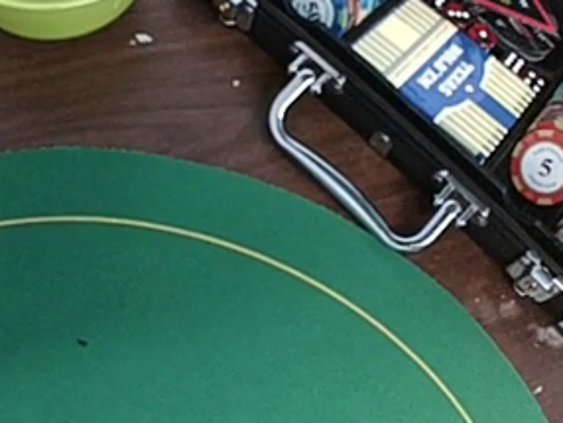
How far away from the viewer does the spot at (x=83, y=396) sit? Use centimetres. A rough figure will do. Digits only. 26
Identify whichever of the spot at (x=410, y=349) and the spot at (x=430, y=16) lies farther from the camera. spot at (x=430, y=16)
Is the spot at (x=12, y=150) less than 20 cm from the camera? (Y/N) N
What's the distance between the spot at (x=430, y=16) and the spot at (x=410, y=349)? Use centimetres. A rough figure will do. Digits only. 18
Which is farther from the spot the photo was taken from, the spot at (x=266, y=225) or the spot at (x=491, y=18)? spot at (x=491, y=18)
